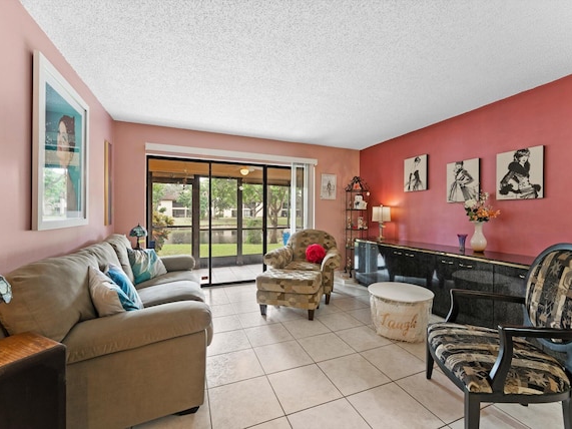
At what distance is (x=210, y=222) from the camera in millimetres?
4237

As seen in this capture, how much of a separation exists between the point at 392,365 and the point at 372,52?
98.9 inches

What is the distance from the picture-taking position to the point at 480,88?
244 centimetres

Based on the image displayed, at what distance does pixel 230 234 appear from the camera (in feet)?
14.7

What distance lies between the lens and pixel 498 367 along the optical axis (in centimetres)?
117

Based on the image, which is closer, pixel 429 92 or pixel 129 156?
pixel 429 92

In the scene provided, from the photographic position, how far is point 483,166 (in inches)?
112

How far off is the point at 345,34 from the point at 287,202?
316cm

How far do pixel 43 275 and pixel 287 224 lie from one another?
363 cm

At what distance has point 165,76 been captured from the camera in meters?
2.34

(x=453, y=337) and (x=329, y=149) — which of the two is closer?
(x=453, y=337)

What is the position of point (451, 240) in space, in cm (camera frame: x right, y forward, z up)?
(221, 322, -34)

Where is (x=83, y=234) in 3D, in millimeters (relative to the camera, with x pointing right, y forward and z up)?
(-1932, 2449, -188)

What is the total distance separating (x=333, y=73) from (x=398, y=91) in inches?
31.8

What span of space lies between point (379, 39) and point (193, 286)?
263cm

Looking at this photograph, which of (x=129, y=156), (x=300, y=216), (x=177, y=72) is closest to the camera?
(x=177, y=72)

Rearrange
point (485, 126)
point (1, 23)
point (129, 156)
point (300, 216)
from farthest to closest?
point (300, 216), point (129, 156), point (485, 126), point (1, 23)

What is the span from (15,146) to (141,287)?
5.09ft

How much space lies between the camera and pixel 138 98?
9.24 feet

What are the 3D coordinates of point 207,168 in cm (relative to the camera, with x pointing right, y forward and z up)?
(-128, 415, 75)

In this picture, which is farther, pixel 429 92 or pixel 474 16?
pixel 429 92

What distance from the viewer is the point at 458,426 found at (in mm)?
1412

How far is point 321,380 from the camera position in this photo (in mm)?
1841
